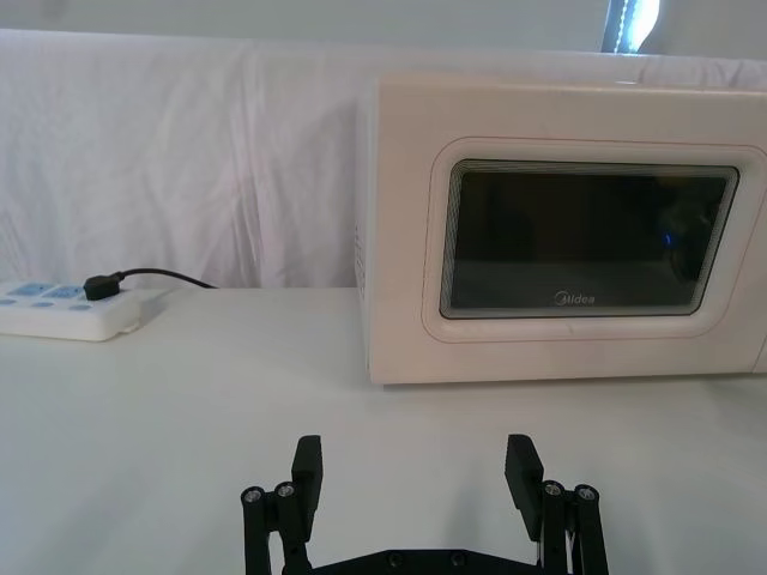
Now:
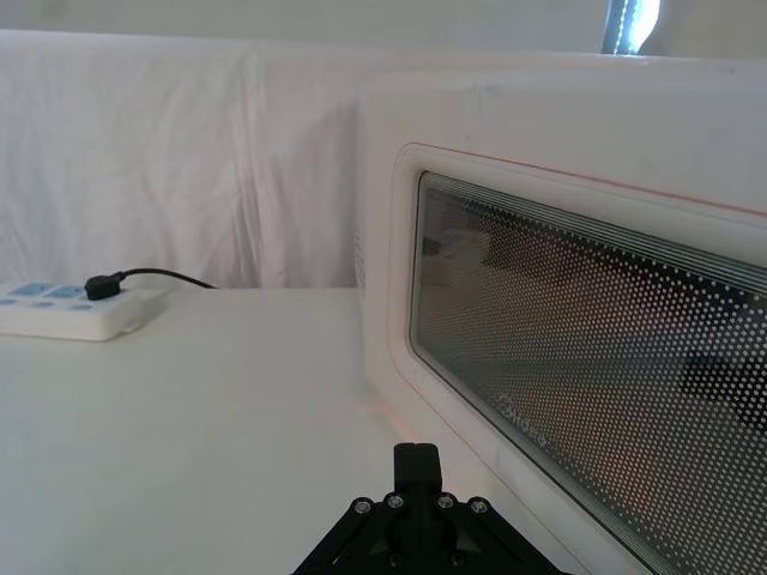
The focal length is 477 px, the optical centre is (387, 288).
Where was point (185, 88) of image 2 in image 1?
[184, 87]
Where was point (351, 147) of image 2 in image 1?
[351, 146]
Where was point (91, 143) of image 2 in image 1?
[90, 142]
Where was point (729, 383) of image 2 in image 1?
moved
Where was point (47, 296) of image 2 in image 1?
[46, 296]
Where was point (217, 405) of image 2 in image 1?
[217, 405]
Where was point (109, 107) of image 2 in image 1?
[108, 106]
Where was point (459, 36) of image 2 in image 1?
[459, 35]
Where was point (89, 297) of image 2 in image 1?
[88, 297]
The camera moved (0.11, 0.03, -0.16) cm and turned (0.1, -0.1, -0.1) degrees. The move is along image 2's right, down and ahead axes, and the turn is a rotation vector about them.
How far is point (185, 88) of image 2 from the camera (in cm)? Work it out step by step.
In image 1: (184, 87)
Lens distortion: small
Corrected for the turn = (184, 87) rotated by (-0.1, 0.1, 0.1) degrees = (185, 88)
Disparity in x = 185 - 185 = 0 px, too small to triangulate
Estimated depth ≈ 59.1 cm
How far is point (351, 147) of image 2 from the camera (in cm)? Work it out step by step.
In image 1: (351, 146)
Lens distortion: small
Corrected for the turn = (351, 146) rotated by (-0.1, 0.1, 0.1) degrees = (352, 147)
Disparity in x = 352 - 351 = 1 px, too small to triangulate
Estimated depth ≈ 63.9 cm
